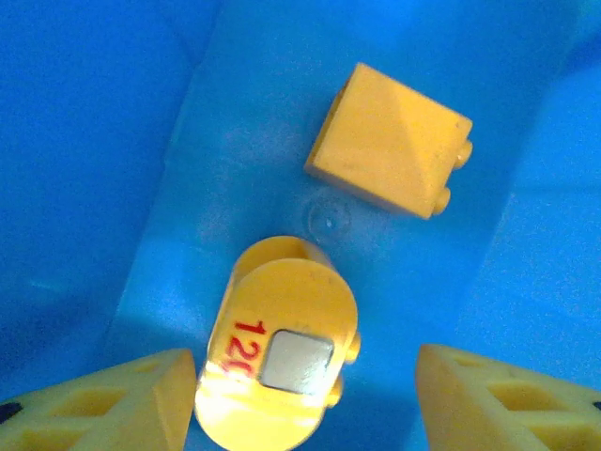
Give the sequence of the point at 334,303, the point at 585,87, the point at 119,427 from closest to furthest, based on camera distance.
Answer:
the point at 119,427 → the point at 334,303 → the point at 585,87

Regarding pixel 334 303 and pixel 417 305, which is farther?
pixel 417 305

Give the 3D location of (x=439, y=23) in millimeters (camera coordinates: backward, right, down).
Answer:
(-134, 51, -75)

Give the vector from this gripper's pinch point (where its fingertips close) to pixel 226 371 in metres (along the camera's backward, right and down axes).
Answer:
(-0.011, -0.022, 0.006)

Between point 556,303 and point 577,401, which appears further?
point 556,303

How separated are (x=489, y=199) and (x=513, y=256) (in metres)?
0.024

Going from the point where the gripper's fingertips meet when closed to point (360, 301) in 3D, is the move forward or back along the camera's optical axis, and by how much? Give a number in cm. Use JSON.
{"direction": "forward", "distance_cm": 4.9}

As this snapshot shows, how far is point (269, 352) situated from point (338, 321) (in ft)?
0.071

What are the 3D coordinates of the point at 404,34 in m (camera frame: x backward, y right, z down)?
(-0.134, 0.038, -0.070)

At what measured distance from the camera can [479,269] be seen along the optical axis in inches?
5.70

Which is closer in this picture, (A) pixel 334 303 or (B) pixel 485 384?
(B) pixel 485 384

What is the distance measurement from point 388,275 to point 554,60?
0.104m

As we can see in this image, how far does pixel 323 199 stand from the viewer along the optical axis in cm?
13.7

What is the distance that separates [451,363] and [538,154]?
102mm

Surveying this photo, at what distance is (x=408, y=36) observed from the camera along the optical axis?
0.439 feet

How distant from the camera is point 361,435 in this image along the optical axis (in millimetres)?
148

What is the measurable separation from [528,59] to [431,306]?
102 millimetres

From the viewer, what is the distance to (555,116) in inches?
5.45

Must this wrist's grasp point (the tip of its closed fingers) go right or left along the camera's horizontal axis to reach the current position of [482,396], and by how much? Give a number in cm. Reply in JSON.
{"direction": "right", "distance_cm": 3.1}

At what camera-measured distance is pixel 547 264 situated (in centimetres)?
12.0

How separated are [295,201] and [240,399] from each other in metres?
0.068

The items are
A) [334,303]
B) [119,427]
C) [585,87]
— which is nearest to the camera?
[119,427]

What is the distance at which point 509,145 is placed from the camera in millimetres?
141

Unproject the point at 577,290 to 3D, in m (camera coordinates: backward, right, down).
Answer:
(-0.108, 0.082, 0.019)

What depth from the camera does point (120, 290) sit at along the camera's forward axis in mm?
128

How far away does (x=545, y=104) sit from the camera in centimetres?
14.0

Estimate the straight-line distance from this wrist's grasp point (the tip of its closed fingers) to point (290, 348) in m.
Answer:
0.012
